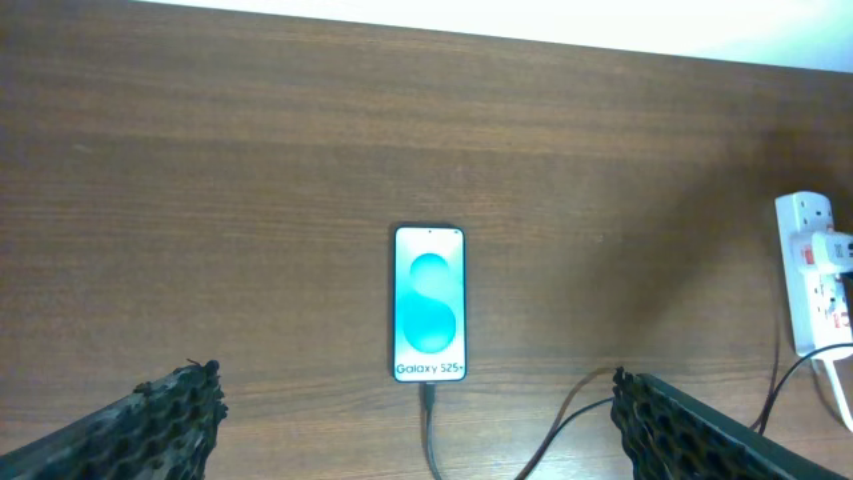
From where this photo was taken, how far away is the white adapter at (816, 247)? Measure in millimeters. About 503 mm.
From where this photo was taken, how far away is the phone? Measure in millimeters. About 439 mm.
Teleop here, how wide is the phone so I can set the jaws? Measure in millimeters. About 75 mm.
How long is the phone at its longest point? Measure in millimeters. About 158 mm.
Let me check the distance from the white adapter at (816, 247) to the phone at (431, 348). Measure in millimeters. About 469 mm.
